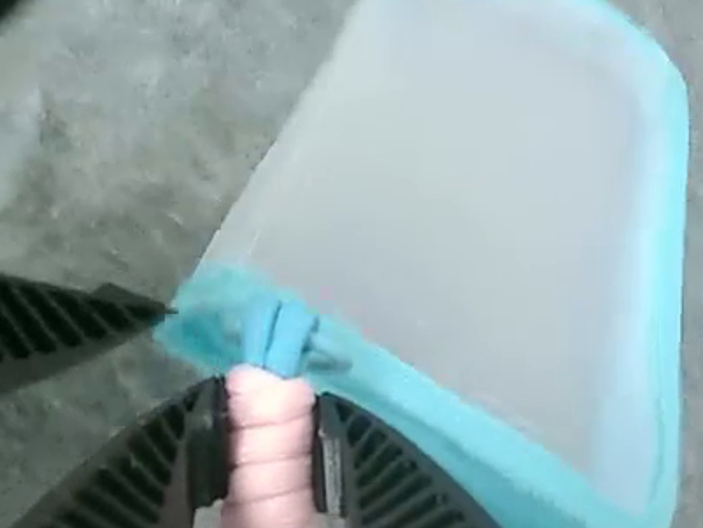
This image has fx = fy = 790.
(1) I'm wondering how far the point at (x=507, y=27) is from the point at (x=442, y=174). Report lengths in millimetres. Tell me briefly.
Solution: My estimate is 70 mm.
(2) Between the point at (x=379, y=290) and the point at (x=344, y=267), how far is it? Report lengths in millimetres. Tell me briefly.
Solution: Around 14 mm, point to point.
(3) Can you tell me which is farther away, the point at (x=162, y=164) or the point at (x=702, y=258)? Tell me briefly.
Solution: I'd go with the point at (x=702, y=258).
(4) What's the camera's distance to the point at (x=507, y=27)? Report lengths in millimetres. Tell me briefly.
Solution: 310 mm, roughly.
(5) Guess how far the point at (x=379, y=290) is from the lens. Report lengths in millimetres. Tell me briefly.
Solution: Approximately 264 mm.
(6) Guess how far the point at (x=344, y=267) is from the lens. Report lengths in millimetres. Tell me briefly.
Solution: That's 263 mm.
(7) Depth of the point at (x=232, y=221) from the viewer? Report lengths in millimetres. Tell me briefly.
Solution: It's about 258 mm away.
(8) Please give distance of the point at (x=232, y=221) from the point at (x=702, y=258). Report lengths in millimetres. Tell me briefly.
Solution: Somewhere around 177 mm.
